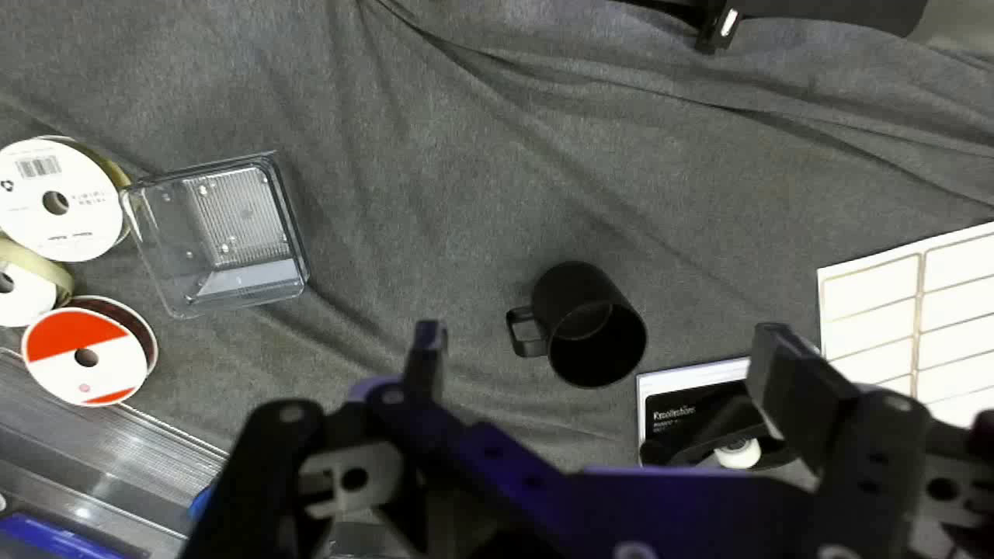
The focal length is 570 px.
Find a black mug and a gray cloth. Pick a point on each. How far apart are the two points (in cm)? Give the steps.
Black mug: pixel (588, 327), depth ≈ 52.8 cm
Gray cloth: pixel (512, 137), depth ≈ 48.6 cm
Difference in the image plane ≈ 18.0 cm
Depth difference = 52.8 - 48.6 = 4.2 cm
Distance = sqrt(difference in the image plane^2 + depth difference^2) = sqrt(18.0^2 + 4.2^2) = 18.5 cm
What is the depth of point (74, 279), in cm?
49.8
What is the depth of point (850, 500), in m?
0.08
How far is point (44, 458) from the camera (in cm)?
55.7
